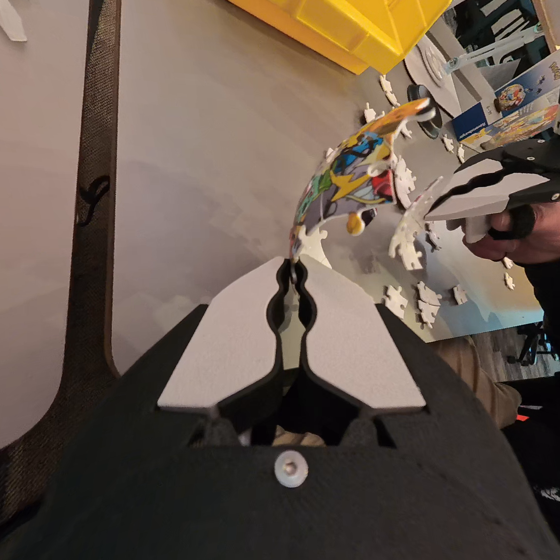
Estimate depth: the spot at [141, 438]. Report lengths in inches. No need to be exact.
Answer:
2 inches
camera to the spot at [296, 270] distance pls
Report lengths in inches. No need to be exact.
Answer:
5 inches
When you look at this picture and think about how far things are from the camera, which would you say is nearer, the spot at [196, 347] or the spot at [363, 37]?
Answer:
the spot at [196, 347]
